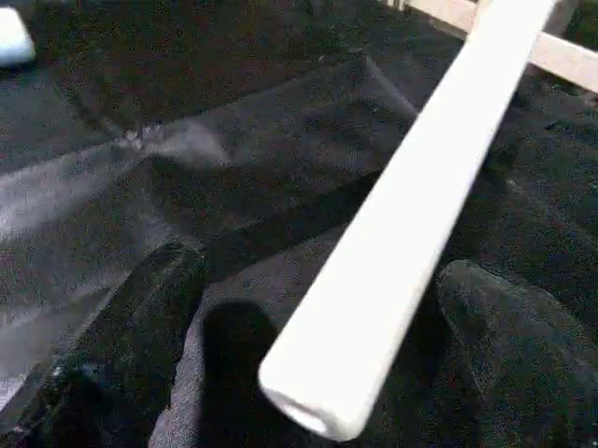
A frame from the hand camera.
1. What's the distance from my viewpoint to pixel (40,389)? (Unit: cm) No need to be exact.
6 cm
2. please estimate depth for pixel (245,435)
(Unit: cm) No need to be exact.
10 cm
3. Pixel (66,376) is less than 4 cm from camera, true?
No
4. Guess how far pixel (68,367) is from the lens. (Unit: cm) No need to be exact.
6 cm
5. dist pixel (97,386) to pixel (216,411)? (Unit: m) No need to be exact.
0.05 m
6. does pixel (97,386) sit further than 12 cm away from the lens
No
